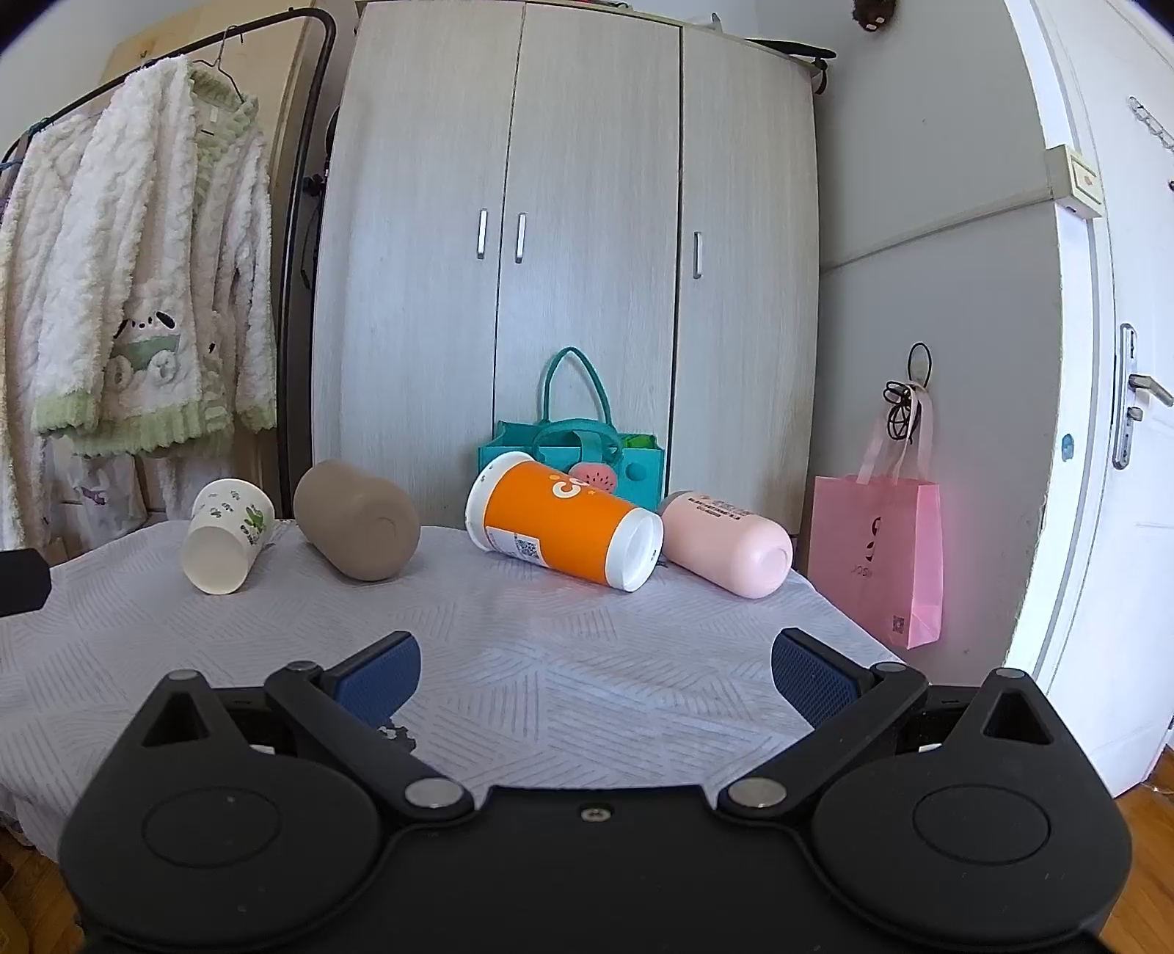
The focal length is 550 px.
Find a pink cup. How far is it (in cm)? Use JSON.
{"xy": [727, 541], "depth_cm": 37.6}
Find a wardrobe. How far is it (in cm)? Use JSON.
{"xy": [566, 279], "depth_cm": 95.1}
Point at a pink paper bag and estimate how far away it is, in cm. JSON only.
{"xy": [881, 551], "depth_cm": 80.2}
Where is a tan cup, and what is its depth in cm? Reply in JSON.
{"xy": [358, 518], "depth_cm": 34.1}
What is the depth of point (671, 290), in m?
0.998
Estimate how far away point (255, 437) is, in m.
1.001
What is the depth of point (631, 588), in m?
0.381
